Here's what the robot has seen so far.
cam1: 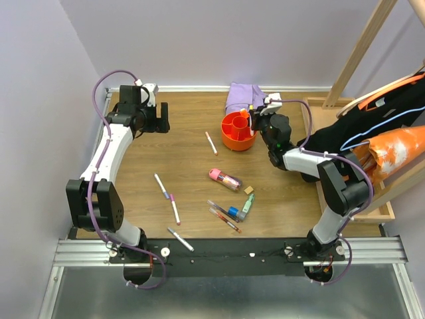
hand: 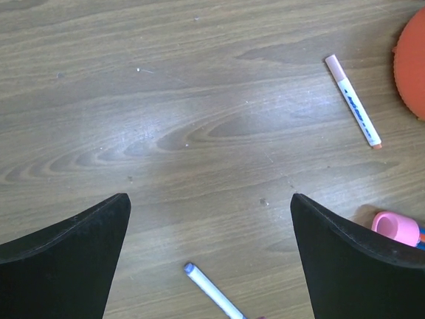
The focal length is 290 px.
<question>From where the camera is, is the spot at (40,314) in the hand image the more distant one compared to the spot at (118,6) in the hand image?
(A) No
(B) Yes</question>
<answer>A</answer>
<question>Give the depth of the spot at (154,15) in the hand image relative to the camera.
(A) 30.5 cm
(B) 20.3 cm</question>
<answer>A</answer>
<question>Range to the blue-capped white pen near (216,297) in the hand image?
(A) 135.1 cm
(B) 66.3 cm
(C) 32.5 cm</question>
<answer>C</answer>
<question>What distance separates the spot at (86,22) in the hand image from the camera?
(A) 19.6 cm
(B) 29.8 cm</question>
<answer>B</answer>
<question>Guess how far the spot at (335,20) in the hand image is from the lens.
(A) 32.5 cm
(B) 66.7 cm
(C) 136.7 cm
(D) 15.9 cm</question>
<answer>A</answer>
